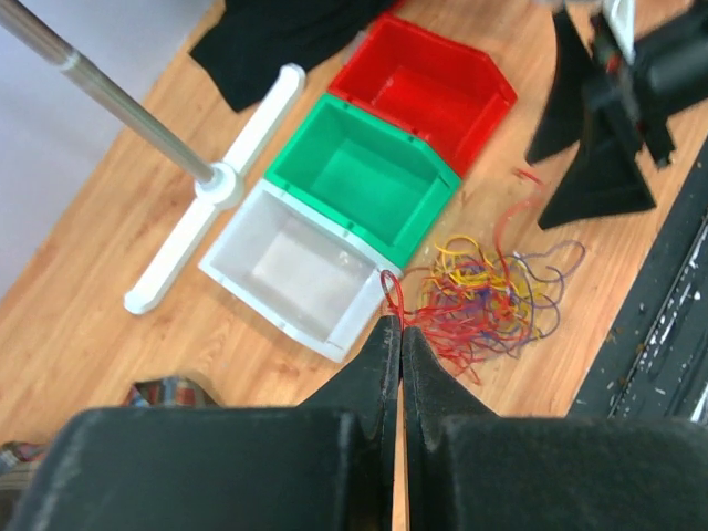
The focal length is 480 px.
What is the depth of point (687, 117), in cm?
53.3
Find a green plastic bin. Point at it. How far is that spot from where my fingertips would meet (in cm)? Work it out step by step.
Where the fingertips would meet: at (401, 330), depth ≈ 14.9 cm
Green plastic bin: at (364, 172), depth ≈ 59.1 cm
Forward = object depth - fingertip depth = 59.1 - 14.9 = 44.2 cm
Right of the fingertips ≈ -4.7 cm
Down from the fingertips ≈ -14.0 cm
Total distance = √(forward² + right² + down²) = √(44.2² + (-4.7)² + (-14.0)²) = 46.6 cm
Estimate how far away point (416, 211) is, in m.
0.516
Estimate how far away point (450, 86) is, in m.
0.593
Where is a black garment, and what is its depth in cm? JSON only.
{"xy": [269, 33], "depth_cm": 62.9}
